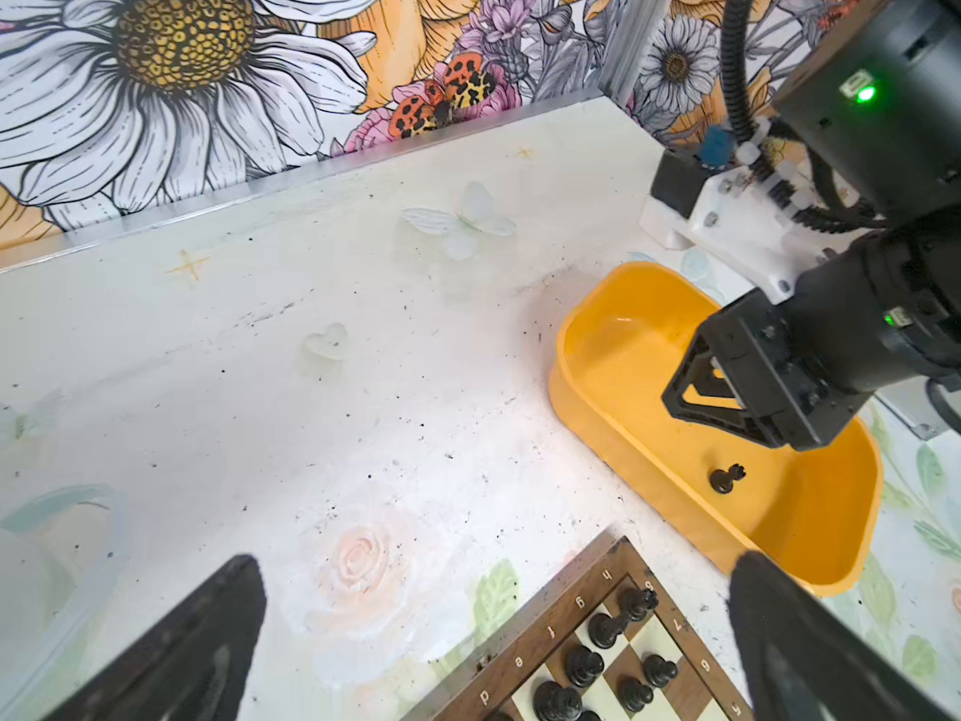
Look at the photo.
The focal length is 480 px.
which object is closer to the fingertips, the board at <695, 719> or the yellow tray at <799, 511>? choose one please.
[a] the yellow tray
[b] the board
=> [b]
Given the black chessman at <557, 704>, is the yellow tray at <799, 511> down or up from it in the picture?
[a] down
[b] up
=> [b]
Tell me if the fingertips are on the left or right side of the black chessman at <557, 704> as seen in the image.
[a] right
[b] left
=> [b]
